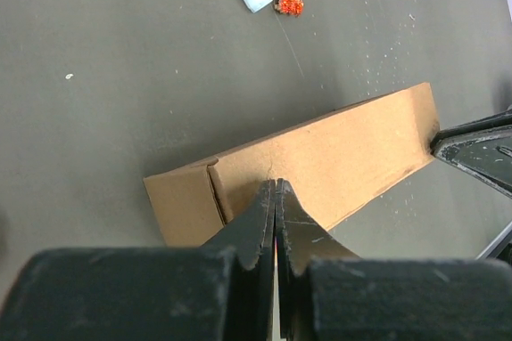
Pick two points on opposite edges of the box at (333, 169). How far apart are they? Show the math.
Physical span ≈ 18.9 cm
Opposite edges: (161, 230), (434, 134)
Span in pixels = √((434 - 161)² + (230 - 134)²) = 289 px
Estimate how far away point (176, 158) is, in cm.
22.4
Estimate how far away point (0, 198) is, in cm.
16.9
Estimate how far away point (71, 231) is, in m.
0.185
